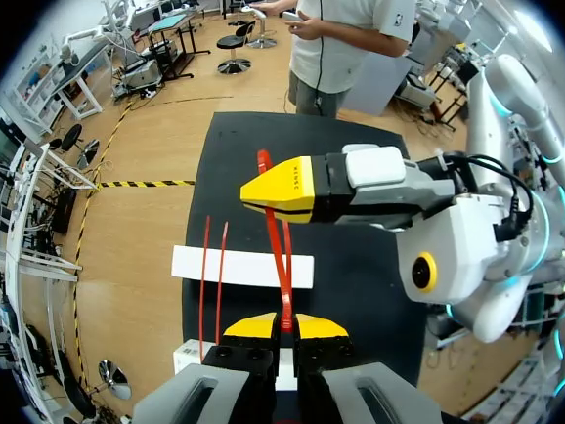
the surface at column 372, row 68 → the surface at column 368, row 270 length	61.1 inches
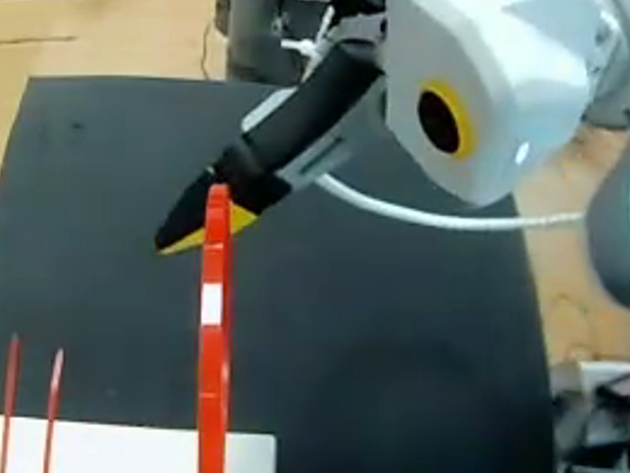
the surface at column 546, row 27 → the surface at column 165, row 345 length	17.5 inches
